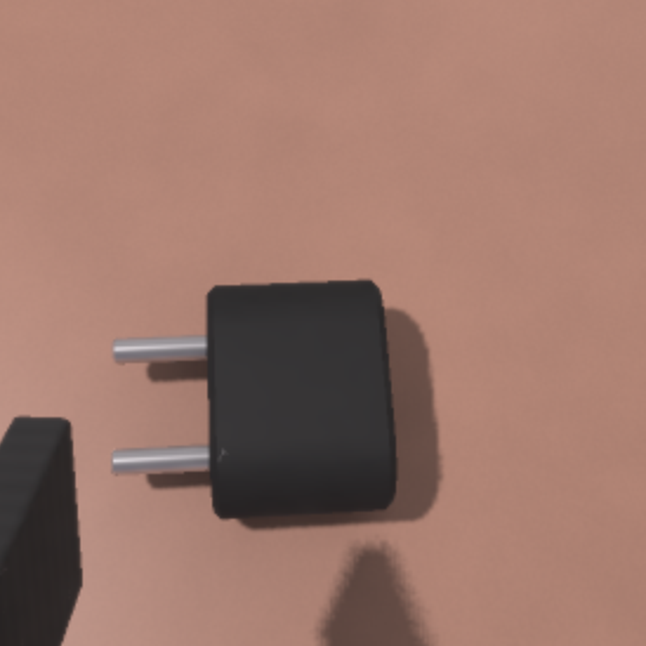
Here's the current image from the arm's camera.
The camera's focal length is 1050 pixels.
**Question:** Distance of the charger at <284, 399> from the lens (centimeters)? Answer in JSON.
**Answer:** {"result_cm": 16.6}

**Question:** Camera distance of the point at <286, 298> (centimeters)? Answer in JSON.
**Answer:** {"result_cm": 17.3}

**Question:** The point at <472, 571> from the charger at <284, 399>, distance (centimeters)? Answer in JSON.
**Answer:** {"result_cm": 4.7}

